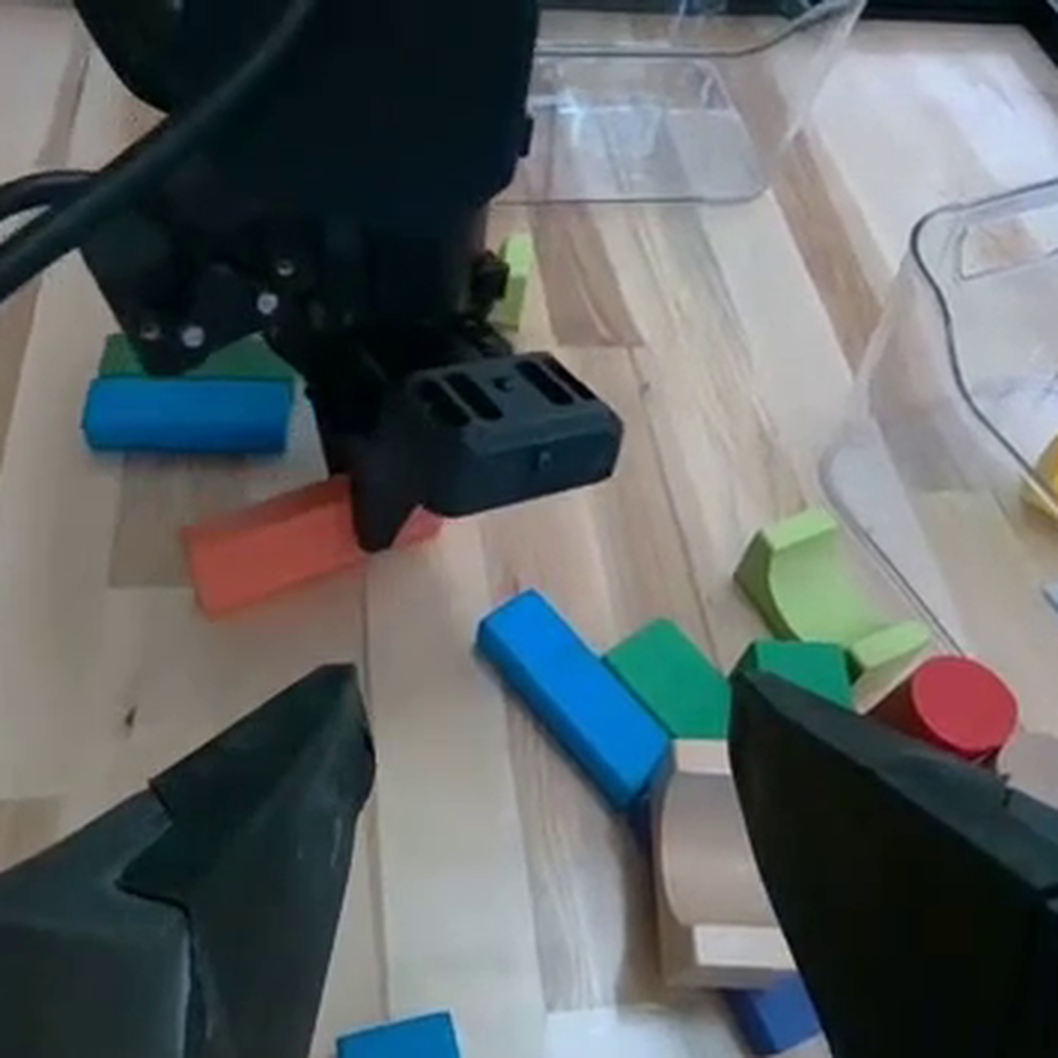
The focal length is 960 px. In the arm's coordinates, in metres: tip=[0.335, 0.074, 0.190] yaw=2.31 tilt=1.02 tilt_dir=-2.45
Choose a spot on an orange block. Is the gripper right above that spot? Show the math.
Orange block: at (272, 546)
Going straight down, the gripper lands at: (463, 1020)
Error right in the image ≈ -0.065 m
Error up in the image ≈ 0.146 m
Image right, in the arm's axes = (cos(yaw), sin(yaw)) = (cos(2.31), sin(2.31)) = (-0.674, 0.739)
Image up, in the arm's axes = (-sin(yaw), cos(yaw)) = (-0.739, -0.674)
Move = error right × image right + error up × image up = -0.065 × (-0.674, 0.739) + 0.146 × (-0.739, -0.674) = (-0.064, -0.146) m
Goal = tip + move = (0.335, 0.074) + (-0.064, -0.146) = (0.271, -0.072) m
Length of the move = √((-0.064)² + (-0.146)²) = 0.159 m
Lined up (within 0.02 m)? 0.159 ≥ 0.02, so no
